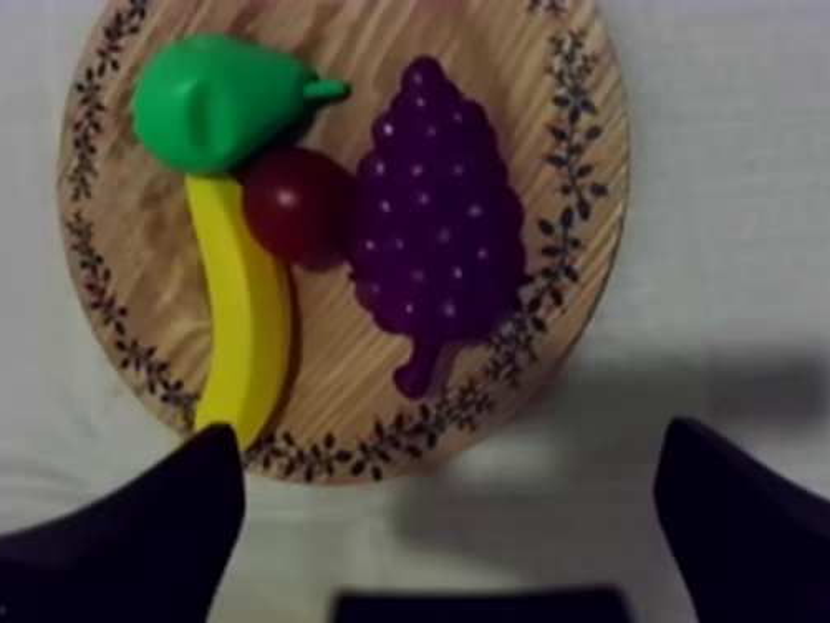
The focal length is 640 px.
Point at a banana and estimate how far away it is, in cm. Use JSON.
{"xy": [247, 317], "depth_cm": 28.3}
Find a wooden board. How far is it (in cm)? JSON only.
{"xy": [582, 118], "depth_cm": 25.7}
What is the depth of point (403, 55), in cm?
28.4
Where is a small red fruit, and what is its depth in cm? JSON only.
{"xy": [297, 204], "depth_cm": 26.5}
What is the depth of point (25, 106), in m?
0.366
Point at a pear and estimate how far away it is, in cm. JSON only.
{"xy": [217, 103], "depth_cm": 25.8}
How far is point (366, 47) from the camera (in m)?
0.289
